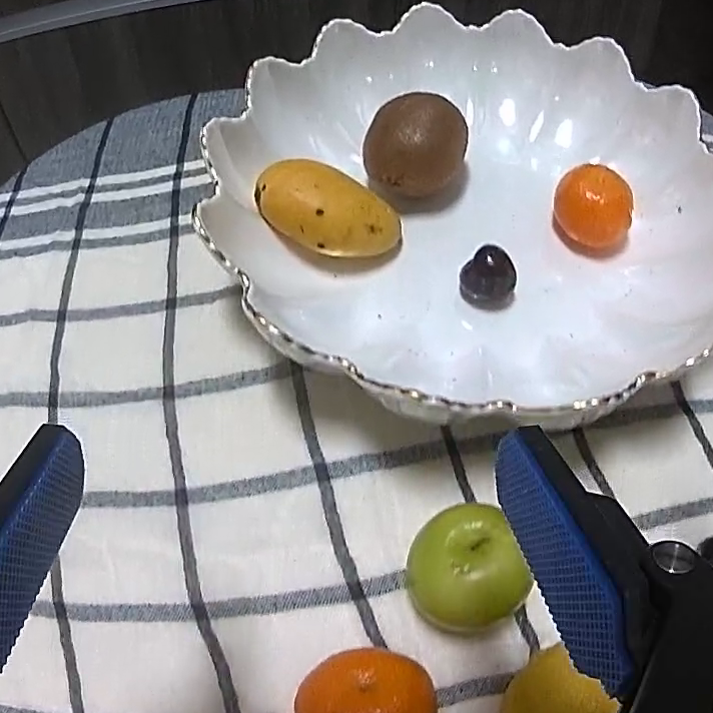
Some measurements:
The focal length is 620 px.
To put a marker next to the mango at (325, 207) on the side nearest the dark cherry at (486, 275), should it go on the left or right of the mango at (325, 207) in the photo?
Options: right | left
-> right
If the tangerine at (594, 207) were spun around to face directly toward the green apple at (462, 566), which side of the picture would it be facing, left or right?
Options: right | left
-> left
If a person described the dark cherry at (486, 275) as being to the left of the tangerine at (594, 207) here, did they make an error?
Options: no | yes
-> no
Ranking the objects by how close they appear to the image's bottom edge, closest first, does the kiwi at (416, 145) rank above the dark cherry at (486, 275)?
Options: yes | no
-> no
